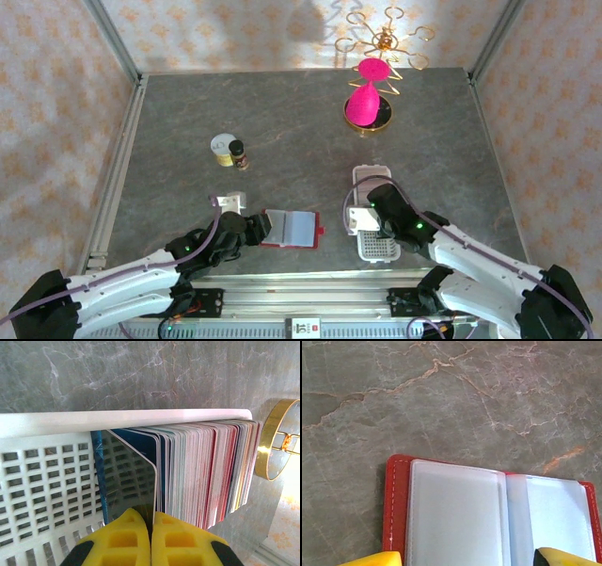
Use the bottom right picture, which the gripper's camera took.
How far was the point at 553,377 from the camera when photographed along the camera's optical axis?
0.247m

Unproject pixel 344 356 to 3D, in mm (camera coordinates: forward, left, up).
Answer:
(159, 56, 51)

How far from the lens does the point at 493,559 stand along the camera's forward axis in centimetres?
15.6

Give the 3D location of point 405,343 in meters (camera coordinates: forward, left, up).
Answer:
(0.181, 0.028, 0.066)

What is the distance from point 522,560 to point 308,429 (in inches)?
5.09

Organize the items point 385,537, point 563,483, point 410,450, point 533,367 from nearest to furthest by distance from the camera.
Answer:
point 385,537, point 410,450, point 563,483, point 533,367

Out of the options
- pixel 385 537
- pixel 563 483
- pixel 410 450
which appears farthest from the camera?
pixel 563 483

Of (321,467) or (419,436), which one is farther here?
(419,436)

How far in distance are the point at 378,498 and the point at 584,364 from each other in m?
0.230

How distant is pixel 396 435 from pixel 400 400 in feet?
0.070

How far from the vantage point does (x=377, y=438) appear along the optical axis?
156 millimetres

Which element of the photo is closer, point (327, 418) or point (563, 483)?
point (327, 418)

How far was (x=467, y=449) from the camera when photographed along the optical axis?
183 millimetres

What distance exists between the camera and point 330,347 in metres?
0.157

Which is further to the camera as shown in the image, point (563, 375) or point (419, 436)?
point (563, 375)

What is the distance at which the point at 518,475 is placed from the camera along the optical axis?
0.600 feet

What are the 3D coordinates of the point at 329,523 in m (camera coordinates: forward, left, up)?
(0.134, 0.053, -0.030)

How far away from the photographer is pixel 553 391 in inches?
9.52

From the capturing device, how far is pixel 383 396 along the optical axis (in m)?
0.164

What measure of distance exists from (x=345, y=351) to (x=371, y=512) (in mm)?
85

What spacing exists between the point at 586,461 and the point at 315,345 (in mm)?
205

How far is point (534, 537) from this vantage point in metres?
0.176

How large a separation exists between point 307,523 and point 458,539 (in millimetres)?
68
